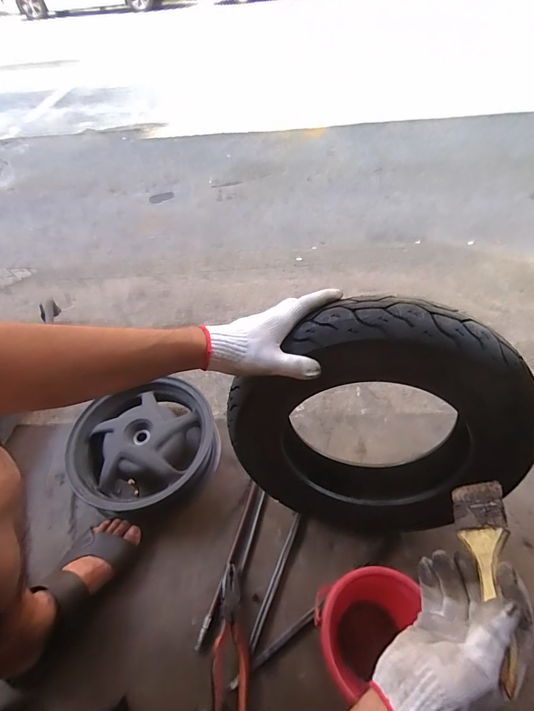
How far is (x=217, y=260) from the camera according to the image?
157.7 cm

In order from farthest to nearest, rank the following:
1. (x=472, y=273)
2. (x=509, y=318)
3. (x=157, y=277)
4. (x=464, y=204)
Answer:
(x=464, y=204) > (x=157, y=277) > (x=472, y=273) > (x=509, y=318)

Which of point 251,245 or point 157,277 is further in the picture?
point 251,245

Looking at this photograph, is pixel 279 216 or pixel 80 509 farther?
pixel 279 216

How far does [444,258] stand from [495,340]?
131.2 centimetres

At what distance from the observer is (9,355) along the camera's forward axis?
0.323 m

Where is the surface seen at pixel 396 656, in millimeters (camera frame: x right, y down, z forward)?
(114, 265, 317)

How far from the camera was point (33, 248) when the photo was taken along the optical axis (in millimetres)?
1854

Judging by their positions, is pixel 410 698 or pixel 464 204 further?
pixel 464 204

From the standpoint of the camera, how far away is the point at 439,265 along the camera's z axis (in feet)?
4.895

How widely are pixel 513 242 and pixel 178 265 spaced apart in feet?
5.411

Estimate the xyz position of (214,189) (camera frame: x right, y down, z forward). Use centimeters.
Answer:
(-34.1, -107.9, 235.2)

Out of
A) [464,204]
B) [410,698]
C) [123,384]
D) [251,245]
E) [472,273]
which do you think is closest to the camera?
[410,698]

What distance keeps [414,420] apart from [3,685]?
83.5 centimetres

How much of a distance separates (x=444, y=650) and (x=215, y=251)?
1.726 meters

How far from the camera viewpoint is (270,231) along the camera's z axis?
178.1 centimetres

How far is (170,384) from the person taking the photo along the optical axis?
0.797 metres

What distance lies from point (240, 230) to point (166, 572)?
1551 mm

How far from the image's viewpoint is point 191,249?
1.776 metres

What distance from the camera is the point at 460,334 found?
0.392 meters

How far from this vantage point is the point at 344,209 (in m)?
1.964

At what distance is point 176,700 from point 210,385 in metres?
0.591

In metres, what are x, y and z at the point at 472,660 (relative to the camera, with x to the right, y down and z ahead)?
(0.157, 0.233, 0.276)
